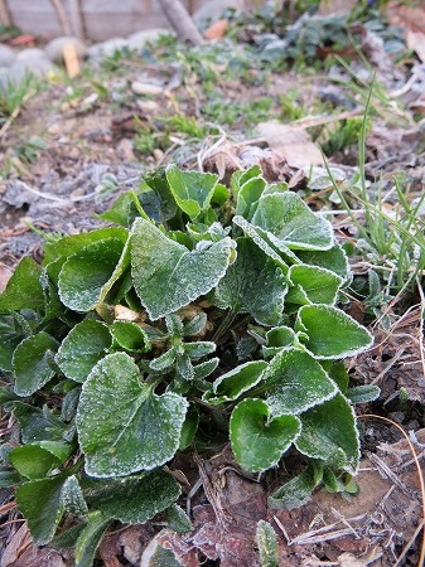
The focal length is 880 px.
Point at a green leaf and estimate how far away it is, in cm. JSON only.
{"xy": [126, 420], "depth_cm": 35.7}
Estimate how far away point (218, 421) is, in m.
0.373
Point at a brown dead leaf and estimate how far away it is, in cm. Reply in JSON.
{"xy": [290, 144], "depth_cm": 51.9}
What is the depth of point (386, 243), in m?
0.423
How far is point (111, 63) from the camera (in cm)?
69.0
